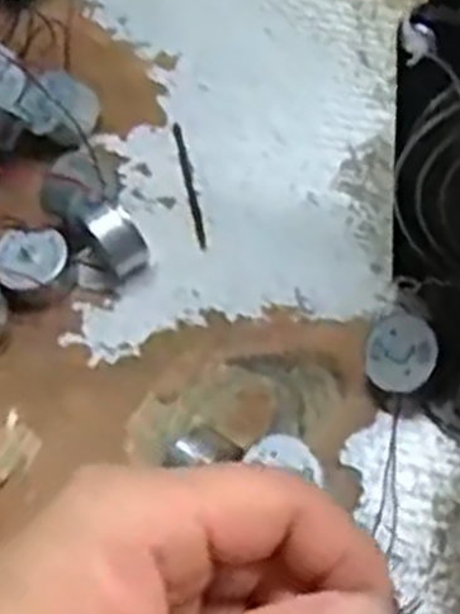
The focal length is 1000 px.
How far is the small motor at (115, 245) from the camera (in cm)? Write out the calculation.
Edges: (96, 203), (135, 273)
Physical span ≈ 2.5 cm
Span in pixels = √((135 − 96)² + (273 − 203)²) = 80 px
Depth = focal length × physical span / span in pixels = 1000 × 2.5 / 80 = 31.2 cm
